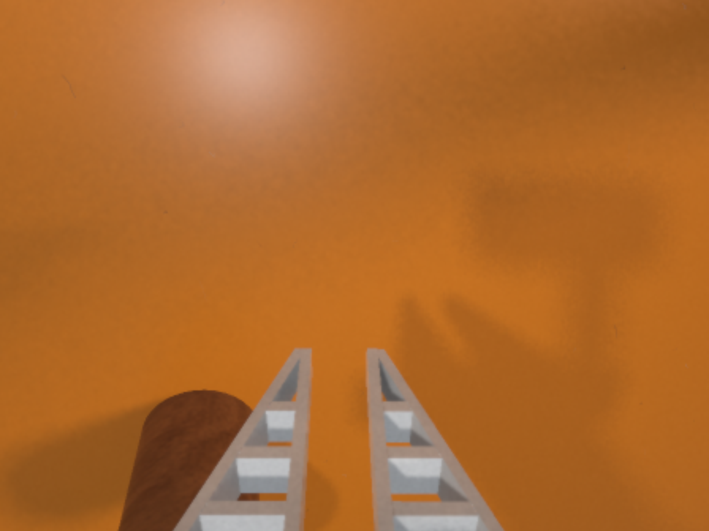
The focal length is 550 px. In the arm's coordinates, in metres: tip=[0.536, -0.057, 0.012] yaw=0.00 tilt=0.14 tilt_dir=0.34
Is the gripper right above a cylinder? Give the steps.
Cylinder: pixel (178, 473)
Where the gripper would land: (305, 188)
Offset right in the image: about -0.048 m
Offset up in the image: about -0.087 m
Image right, in the arm's axes = (cos(yaw), sin(yaw)) = (cos(0.00), sin(0.00)) = (1.000, 0.000)
Image up, in the arm's axes = (-sin(yaw), cos(yaw)) = (0.000, 1.000)
Move = offset right * image right + offset up * image up = -0.048 * (1.000, 0.000) + (-0.087) * (0.000, 1.000) = (-0.048, -0.087) m
New position = tip + move = (0.536, -0.057) + (-0.048, -0.087) = (0.488, -0.144) m
Length of the move = sqrt((-0.048)^2 + (-0.087)^2) = 0.099 m
Lined up (within 0.02 m)? 0.099 >= 0.02, so no
